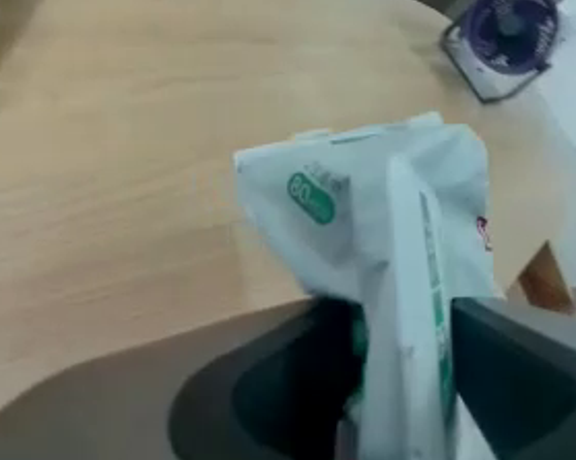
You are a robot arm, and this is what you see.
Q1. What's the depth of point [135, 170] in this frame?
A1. Depth: 21.2 centimeters.

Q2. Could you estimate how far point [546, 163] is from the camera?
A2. The depth is 40.2 centimeters.

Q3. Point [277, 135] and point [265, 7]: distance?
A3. Just about 17.5 centimeters.

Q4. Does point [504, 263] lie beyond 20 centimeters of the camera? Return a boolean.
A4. true

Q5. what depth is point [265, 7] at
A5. I'd estimate 30.2 centimeters.

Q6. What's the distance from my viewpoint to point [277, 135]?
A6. Depth: 25.5 centimeters.

